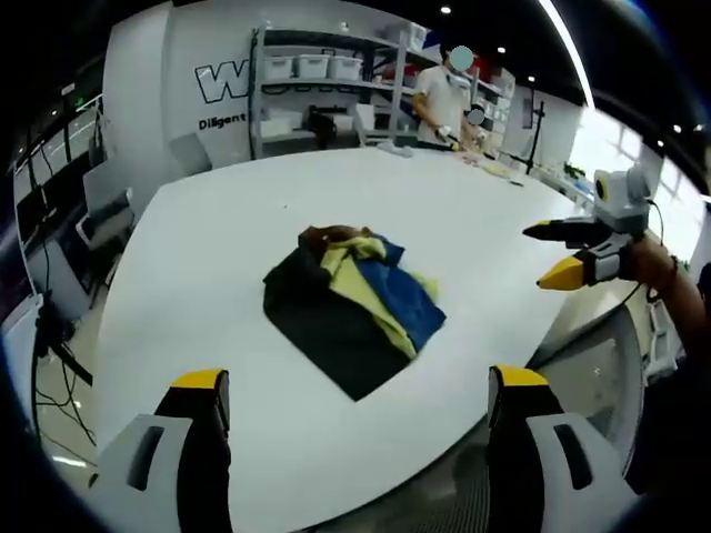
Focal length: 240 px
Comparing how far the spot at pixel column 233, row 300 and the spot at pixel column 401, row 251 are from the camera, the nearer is the spot at pixel column 233, row 300.
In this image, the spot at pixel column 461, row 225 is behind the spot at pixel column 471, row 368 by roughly 0.307 meters.
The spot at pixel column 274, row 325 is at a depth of 0.300 meters.
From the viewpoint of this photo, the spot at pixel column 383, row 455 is 0.182 meters away.
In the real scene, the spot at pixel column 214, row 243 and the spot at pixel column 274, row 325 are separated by 0.269 meters, point to point.
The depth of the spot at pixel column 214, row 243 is 0.434 meters.
